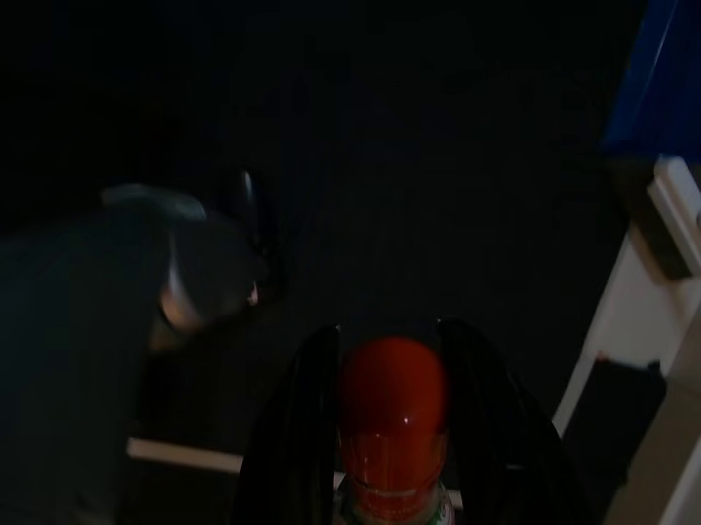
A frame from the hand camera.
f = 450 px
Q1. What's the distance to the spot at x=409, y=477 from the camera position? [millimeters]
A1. 89 mm

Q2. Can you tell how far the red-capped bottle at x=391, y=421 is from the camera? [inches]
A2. 3.2 in

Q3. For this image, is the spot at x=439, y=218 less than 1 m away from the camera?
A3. yes

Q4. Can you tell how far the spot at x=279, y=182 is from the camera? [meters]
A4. 0.613 m

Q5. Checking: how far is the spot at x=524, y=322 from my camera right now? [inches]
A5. 25.7 in

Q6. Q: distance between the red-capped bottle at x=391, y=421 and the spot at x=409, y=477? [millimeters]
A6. 17 mm

